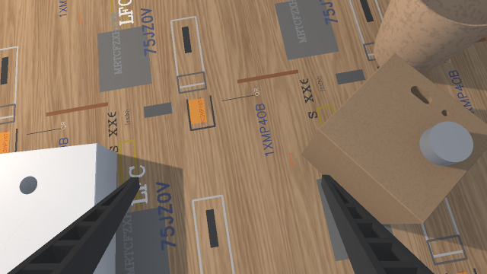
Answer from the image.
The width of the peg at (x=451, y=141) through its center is 2.5 cm.
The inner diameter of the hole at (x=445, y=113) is 0.4 cm.
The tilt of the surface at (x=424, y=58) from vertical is 7°.
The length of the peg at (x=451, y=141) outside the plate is 1.1 cm.
